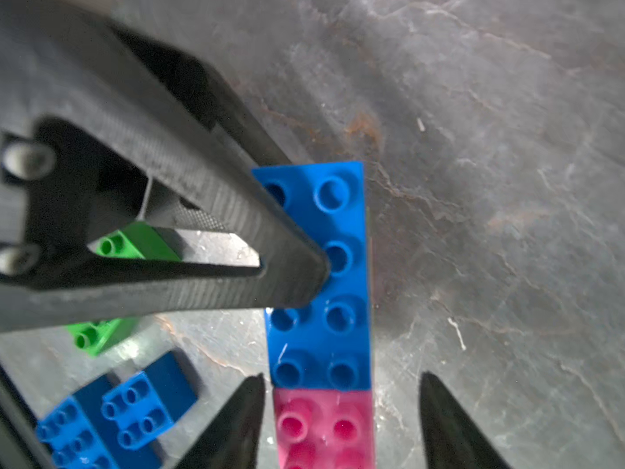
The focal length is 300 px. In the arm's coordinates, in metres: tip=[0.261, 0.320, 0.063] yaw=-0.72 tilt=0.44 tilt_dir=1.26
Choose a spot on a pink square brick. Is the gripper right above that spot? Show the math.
Pink square brick: pixel (322, 419)
Going straight down, the gripper lands at: (345, 390)
Gap right in the image ~ -0.005 m
Gap up in the image ~ -0.005 m
Image right, in the arm's axes = (cos(yaw), sin(yaw)) = (cos(-0.72), sin(-0.72)) = (0.752, -0.659)
Image up, in the arm's axes = (-sin(yaw), cos(yaw)) = (0.659, 0.752)
Move = gap right * image right + gap up * image up = -0.005 * (0.752, -0.659) + (-0.005) * (0.659, 0.752) = (-0.007, 0.000) m
Target = tip + move = (0.261, 0.320) + (-0.007, 0.000) = (0.254, 0.320) m
Length of the move = sqrt((-0.007)**2 + 0.000**2) = 0.007 m
Lined up (within 0.02 m)? 0.007 < 0.02, so yes
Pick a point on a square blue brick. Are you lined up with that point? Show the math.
Square blue brick: pixel (319, 336)
Going straight down, the gripper lands at: (345, 390)
Gap right in the image ~ -0.006 m
Gap up in the image ~ 0.020 m
Image right, in the arm's axes = (cos(yaw), sin(yaw)) = (cos(-0.72), sin(-0.72)) = (0.752, -0.659)
Image up, in the arm's axes = (-sin(yaw), cos(yaw)) = (0.659, 0.752)
Move = gap right * image right + gap up * image up = -0.006 * (0.752, -0.659) + 0.020 * (0.659, 0.752) = (0.009, 0.019) m
Target = tip + move = (0.261, 0.320) + (0.009, 0.019) = (0.270, 0.339) m
Length of the move = sqrt(0.009**2 + 0.019**2) = 0.021 m
Lined up (within 0.02 m)? 0.021 >= 0.02, so no
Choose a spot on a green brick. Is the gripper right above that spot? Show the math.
Green brick: pixel (131, 242)
Going straight down, the gripper lands at: (345, 390)
Gap right in the image ~ -0.115 m
Gap up in the image ~ 0.037 m
Image right, in the arm's axes = (cos(yaw), sin(yaw)) = (cos(-0.72), sin(-0.72)) = (0.752, -0.659)
Image up, in the arm's axes = (-sin(yaw), cos(yaw)) = (0.659, 0.752)
Move = gap right * image right + gap up * image up = -0.115 * (0.752, -0.659) + 0.037 * (0.659, 0.752) = (-0.062, 0.104) m
Target = tip + move = (0.261, 0.320) + (-0.062, 0.104) = (0.199, 0.424) m
Length of the move = sqrt((-0.062)**2 + 0.104**2) = 0.121 m
Lined up (within 0.02 m)? 0.121 >= 0.02, so no
